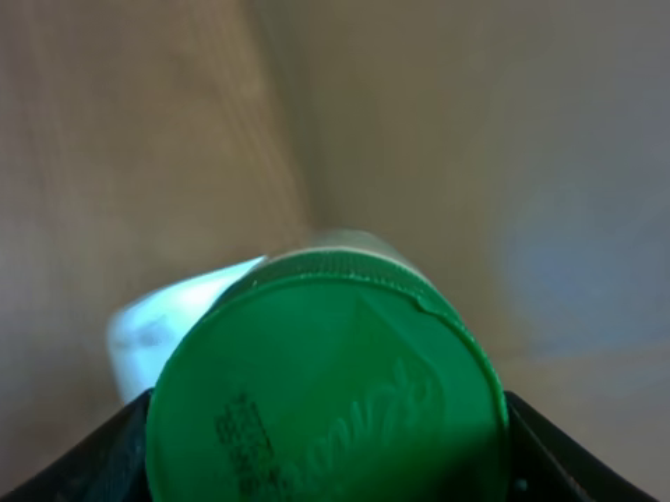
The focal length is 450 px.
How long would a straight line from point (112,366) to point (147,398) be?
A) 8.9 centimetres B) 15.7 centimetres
B

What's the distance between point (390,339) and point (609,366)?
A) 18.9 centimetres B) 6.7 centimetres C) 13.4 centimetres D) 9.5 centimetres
A

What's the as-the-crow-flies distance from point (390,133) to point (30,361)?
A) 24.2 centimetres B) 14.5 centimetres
A

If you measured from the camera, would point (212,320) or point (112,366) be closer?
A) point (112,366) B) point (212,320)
B

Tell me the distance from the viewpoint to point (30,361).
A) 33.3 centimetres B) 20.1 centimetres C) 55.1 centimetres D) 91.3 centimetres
B

